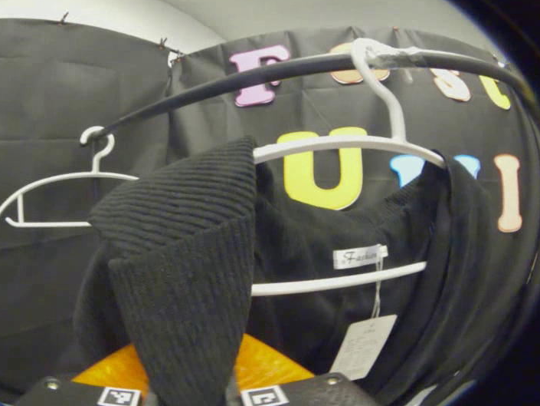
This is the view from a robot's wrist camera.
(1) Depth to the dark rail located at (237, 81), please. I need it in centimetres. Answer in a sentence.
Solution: The camera is separated from the dark rail located at (237, 81) by 21.5 centimetres.
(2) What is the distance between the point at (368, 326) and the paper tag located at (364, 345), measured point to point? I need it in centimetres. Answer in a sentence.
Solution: Measured in 3D, the distance from the point at (368, 326) to the paper tag located at (364, 345) is 2.9 centimetres.
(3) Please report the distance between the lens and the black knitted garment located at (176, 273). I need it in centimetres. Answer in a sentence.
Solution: The z-distance from the camera to the black knitted garment located at (176, 273) is 7.2 centimetres.
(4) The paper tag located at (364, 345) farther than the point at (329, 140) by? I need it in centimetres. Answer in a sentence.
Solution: Compared with the point at (329, 140), the paper tag located at (364, 345) is farther from the lens by 2.9 centimetres.
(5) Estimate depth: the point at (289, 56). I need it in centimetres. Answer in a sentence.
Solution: From the viewpoint of this photo, the point at (289, 56) is 97.1 centimetres away.
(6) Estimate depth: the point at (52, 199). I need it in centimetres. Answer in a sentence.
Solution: Relative to the camera, the point at (52, 199) sits at a depth of 59.5 centimetres.
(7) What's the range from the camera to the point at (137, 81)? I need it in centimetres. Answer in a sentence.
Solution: The point at (137, 81) has a depth from the camera of 97.4 centimetres.
